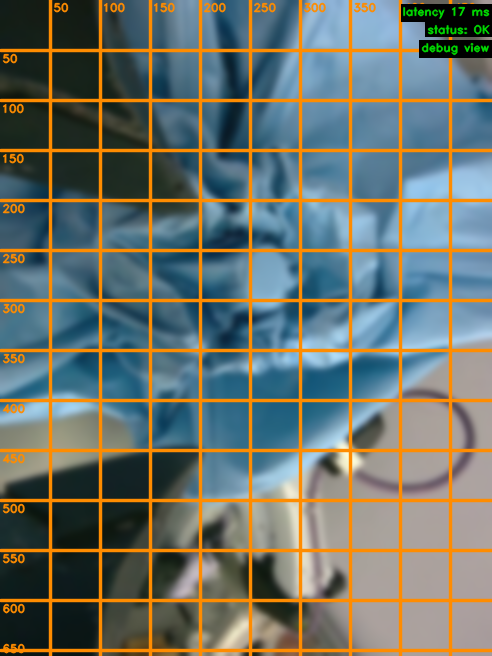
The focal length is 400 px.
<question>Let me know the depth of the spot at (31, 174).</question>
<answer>4.3 inches.</answer>
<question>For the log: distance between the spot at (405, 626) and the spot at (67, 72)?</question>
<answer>31.5 inches.</answer>
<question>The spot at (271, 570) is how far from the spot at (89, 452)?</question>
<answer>13.1 inches.</answer>
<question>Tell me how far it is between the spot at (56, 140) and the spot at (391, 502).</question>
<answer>29.7 inches.</answer>
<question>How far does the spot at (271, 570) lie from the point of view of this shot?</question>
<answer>20.3 inches.</answer>
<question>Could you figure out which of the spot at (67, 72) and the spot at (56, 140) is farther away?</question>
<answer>The spot at (56, 140).</answer>
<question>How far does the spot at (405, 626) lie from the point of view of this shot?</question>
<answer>24.5 inches.</answer>
